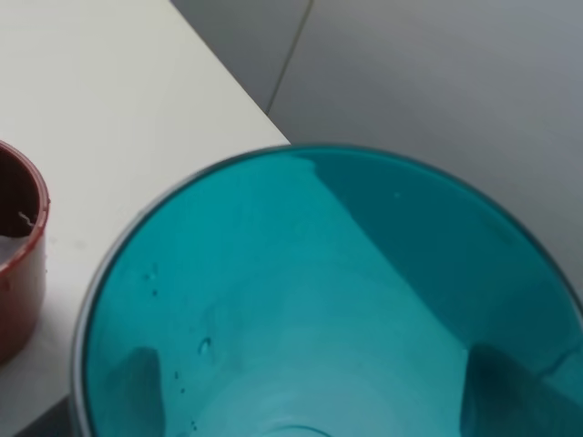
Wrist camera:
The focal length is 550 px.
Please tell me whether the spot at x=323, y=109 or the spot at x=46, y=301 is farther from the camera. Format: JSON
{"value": "spot at x=323, y=109"}
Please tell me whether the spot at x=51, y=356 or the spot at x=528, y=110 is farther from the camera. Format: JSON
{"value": "spot at x=528, y=110"}
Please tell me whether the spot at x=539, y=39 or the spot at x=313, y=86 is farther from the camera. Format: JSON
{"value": "spot at x=313, y=86"}
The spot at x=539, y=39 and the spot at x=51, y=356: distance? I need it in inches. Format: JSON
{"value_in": 14.4}
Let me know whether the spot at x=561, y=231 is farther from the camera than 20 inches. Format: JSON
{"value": false}
